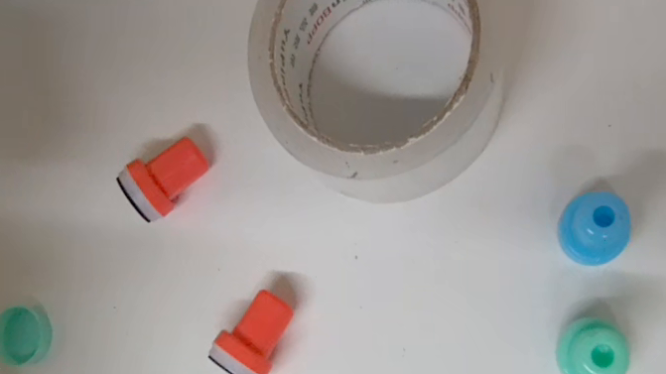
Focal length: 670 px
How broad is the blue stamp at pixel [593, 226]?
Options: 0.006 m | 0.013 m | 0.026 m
0.026 m

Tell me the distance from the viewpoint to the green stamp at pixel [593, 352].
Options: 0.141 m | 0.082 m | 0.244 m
0.244 m

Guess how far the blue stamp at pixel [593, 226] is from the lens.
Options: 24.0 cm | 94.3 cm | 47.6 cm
24.0 cm

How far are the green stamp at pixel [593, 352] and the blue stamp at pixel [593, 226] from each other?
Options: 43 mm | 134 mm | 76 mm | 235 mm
43 mm

